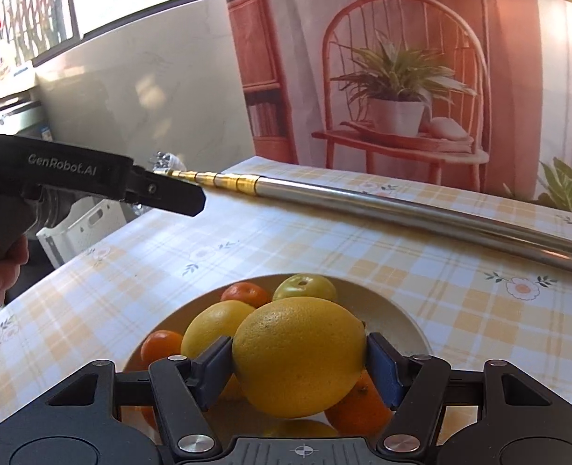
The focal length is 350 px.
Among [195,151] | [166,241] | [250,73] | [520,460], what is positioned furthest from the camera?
[195,151]

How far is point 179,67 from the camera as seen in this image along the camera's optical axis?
1.184 metres

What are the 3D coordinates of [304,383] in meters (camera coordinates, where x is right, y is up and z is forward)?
(0.006, -0.050, 0.109)

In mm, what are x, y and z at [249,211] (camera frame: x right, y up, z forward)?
(-47, 27, 454)

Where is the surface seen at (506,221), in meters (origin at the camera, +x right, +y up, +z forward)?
(0.245, 0.017, 0.334)

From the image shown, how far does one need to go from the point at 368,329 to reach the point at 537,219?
0.268 m

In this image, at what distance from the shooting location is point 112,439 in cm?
5.2

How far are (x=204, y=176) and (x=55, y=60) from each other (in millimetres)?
1218

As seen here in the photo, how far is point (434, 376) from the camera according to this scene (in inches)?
3.09

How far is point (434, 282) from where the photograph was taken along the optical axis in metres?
0.271

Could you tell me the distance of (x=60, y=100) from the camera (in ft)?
3.935

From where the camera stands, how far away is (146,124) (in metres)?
1.279

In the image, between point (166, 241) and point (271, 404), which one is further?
point (166, 241)

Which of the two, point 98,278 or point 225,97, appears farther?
point 225,97

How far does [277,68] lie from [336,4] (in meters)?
0.263

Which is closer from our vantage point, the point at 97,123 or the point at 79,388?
the point at 79,388

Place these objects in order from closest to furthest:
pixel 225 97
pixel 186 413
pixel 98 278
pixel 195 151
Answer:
pixel 186 413, pixel 98 278, pixel 225 97, pixel 195 151

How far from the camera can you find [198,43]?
1.142 meters

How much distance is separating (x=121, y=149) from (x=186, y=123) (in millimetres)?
304

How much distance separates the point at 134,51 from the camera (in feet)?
3.733

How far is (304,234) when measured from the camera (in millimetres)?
377

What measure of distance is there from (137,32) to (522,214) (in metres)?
1.370

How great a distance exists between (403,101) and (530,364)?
655mm
